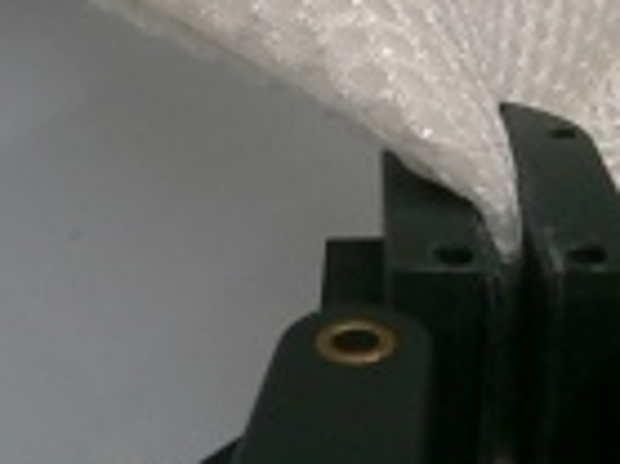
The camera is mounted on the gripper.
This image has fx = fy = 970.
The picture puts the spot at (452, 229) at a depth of 8 cm.
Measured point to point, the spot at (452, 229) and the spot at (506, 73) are 5 cm apart.
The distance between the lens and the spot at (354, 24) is 9 cm.
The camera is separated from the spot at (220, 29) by 9 cm.
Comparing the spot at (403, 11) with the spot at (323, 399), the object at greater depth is the spot at (403, 11).
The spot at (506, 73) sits 12 cm from the camera.
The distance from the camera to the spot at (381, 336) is 7 cm.
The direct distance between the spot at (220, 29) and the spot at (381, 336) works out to 3 cm.
